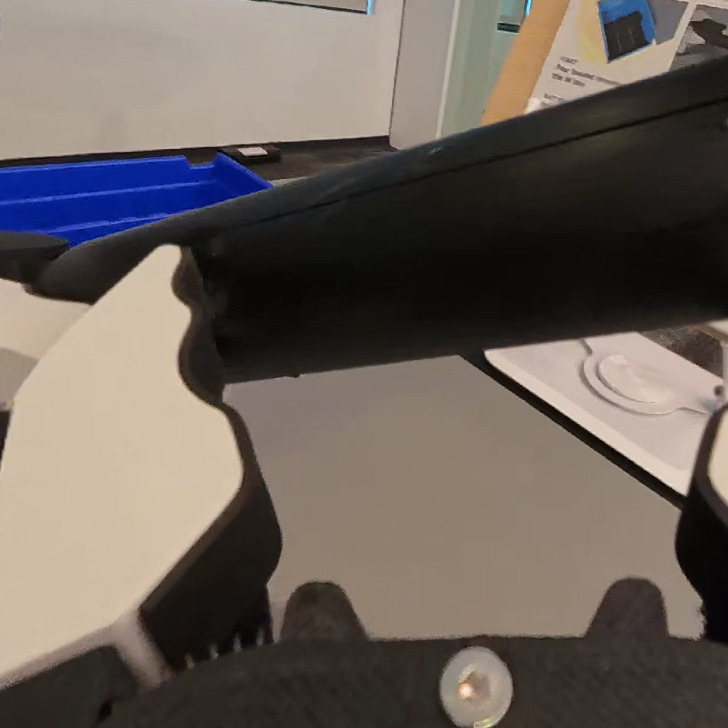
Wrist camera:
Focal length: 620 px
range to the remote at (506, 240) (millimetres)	100
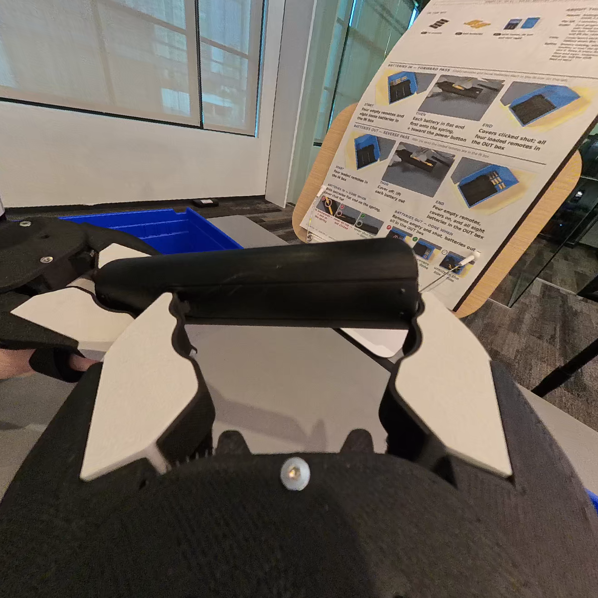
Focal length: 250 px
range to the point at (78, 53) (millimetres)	1866
